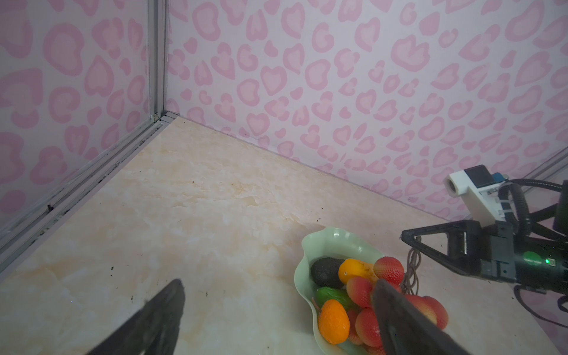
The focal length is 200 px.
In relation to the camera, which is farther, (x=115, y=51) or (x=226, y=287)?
(x=115, y=51)

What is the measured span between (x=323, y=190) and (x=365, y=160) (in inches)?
7.87

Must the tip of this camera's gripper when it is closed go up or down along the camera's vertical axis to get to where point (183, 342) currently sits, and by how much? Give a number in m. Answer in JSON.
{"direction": "down", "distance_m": 0.146}

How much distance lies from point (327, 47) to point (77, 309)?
642 mm

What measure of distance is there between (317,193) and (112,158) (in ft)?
1.683

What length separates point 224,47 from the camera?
20.27 inches

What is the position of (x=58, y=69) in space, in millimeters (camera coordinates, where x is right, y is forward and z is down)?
(-344, 312, -159)

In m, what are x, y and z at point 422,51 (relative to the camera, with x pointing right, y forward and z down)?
(0.363, 0.497, -0.294)

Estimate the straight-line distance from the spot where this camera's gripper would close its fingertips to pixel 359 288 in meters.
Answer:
0.246

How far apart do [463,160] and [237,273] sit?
78.4 cm

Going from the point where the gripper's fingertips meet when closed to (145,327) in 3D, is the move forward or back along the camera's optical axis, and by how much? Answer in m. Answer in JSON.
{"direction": "back", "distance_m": 0.026}

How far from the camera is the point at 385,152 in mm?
660

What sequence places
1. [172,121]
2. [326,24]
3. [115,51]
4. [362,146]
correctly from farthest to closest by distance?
[362,146], [172,121], [326,24], [115,51]

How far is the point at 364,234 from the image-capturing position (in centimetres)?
52.9

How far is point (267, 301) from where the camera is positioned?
1.067 ft

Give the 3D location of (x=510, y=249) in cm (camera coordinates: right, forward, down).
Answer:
(26.7, 22.8, 7.7)

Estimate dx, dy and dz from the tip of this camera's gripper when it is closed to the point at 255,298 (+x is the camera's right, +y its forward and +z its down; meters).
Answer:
(-0.034, 0.226, 0.133)

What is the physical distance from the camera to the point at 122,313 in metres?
0.251

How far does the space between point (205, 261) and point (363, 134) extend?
0.554 metres

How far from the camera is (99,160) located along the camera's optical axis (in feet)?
1.440

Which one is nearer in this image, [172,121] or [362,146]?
[172,121]

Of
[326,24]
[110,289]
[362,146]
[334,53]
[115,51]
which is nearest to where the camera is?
[110,289]

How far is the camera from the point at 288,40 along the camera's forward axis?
0.500 meters

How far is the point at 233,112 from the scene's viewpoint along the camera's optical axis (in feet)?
2.003

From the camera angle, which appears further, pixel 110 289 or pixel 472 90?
pixel 472 90

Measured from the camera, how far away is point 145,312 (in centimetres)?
7.3

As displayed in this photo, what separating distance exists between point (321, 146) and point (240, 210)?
1.179 ft
